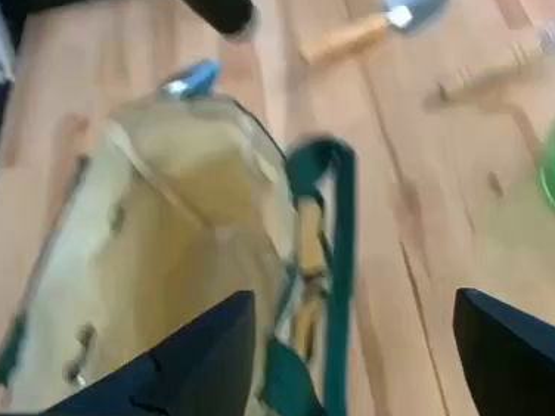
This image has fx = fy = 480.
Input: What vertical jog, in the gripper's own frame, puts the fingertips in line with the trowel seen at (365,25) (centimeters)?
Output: Up by 7.9 cm.
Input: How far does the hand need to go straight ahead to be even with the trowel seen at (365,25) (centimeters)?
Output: Approx. 41.0 cm.
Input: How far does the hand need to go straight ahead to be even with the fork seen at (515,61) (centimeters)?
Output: Approx. 36.2 cm.
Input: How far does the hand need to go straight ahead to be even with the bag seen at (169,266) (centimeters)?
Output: Approx. 19.2 cm.
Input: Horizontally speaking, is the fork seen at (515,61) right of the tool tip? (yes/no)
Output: Yes.
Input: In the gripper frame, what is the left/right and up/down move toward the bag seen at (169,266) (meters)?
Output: Left by 0.110 m, down by 0.077 m.
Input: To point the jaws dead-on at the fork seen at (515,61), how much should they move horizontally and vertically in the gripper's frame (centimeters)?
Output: Right by 16.6 cm, up by 4.8 cm.
